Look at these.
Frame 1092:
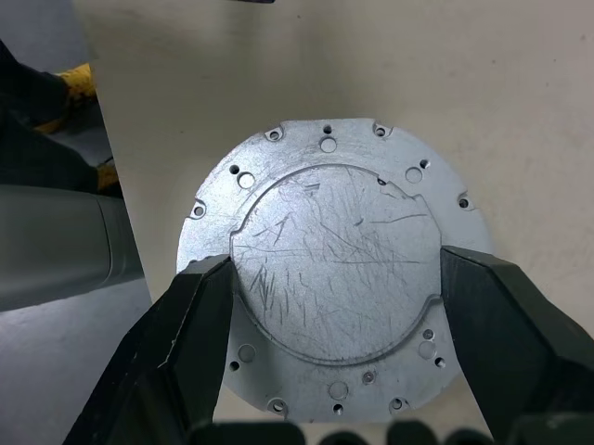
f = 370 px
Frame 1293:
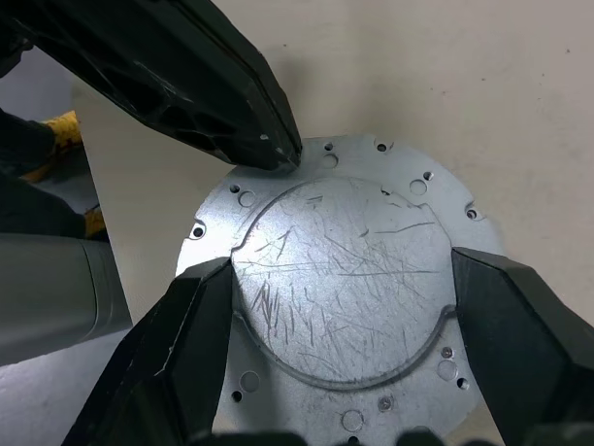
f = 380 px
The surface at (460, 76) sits 5.9 inches from the camera.
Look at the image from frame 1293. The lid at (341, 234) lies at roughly 4.0 inches from the camera.
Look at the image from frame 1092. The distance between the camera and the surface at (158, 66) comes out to 5.9 inches.
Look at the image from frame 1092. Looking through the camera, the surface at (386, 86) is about 5.6 inches away.
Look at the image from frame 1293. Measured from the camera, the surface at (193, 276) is 3.3 inches away.
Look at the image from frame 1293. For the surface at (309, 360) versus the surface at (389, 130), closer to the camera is the surface at (309, 360).
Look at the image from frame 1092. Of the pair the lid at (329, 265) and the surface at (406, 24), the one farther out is the surface at (406, 24).
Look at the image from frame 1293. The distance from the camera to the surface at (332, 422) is 3.4 inches.
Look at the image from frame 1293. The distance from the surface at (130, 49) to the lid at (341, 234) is 2.5 inches.
